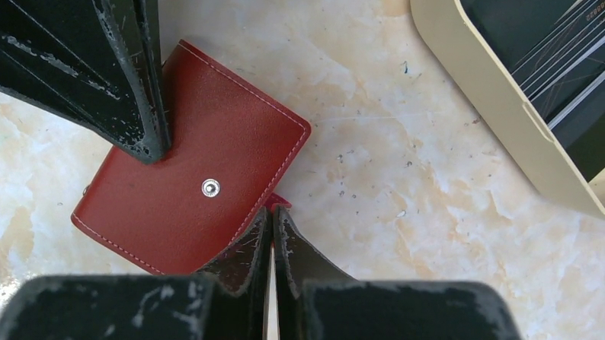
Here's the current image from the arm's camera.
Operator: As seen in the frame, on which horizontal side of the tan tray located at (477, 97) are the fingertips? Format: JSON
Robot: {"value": "left"}
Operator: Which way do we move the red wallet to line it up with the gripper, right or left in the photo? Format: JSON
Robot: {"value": "right"}
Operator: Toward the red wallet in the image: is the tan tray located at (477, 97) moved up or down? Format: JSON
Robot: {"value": "down"}
